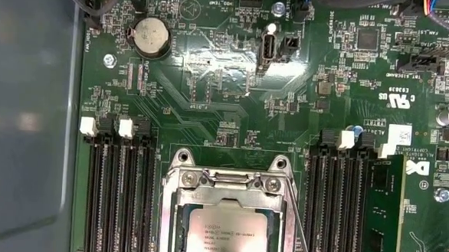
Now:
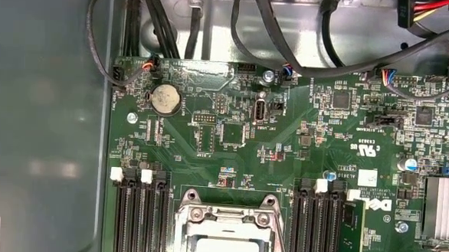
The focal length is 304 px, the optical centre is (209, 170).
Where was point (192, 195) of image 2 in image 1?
[184, 156]
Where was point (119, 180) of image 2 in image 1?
[92, 134]
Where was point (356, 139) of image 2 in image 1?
[386, 86]
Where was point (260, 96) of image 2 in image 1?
[269, 30]
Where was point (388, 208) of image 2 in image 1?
[426, 172]
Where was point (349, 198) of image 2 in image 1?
[381, 156]
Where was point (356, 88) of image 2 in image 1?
[386, 24]
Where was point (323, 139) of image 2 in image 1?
[346, 86]
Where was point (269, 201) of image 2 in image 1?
[279, 163]
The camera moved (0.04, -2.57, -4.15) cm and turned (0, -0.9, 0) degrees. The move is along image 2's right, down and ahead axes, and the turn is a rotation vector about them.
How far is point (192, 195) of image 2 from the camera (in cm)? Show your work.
Match in image 1: (184, 156)
Lens distortion: small
Corrected for the turn = (184, 156) rotated by (0, 0.9, 0) degrees = (189, 156)
Shift in y = 156 - 195 = -39 px
Pixels from centre = 156 - 170 = -14 px
Depth = (focal length * move down - pixels from centre * move ahead) / shift = (304 * (-2.57) - (-14) * (-4.15)) / (-39) = (-781.28 - 58.1) / (-39) = -839.38 / (-39) = 21.5 cm
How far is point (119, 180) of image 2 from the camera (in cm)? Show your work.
Match in image 1: (92, 134)
Lens distortion: small
Corrected for the turn = (92, 134) rotated by (0, 0.9, 0) degrees = (97, 134)
Shift in y = 134 - 180 = -46 px
Pixels from centre = 134 - 170 = -36 px
Depth = (focal length * move down - pixels from centre * move ahead) / shift = (304 * (-2.57) - (-36) * (-4.15)) / (-46) = (-781.28 - 149.4) / (-46) = -930.68 / (-46) = 20.2 cm
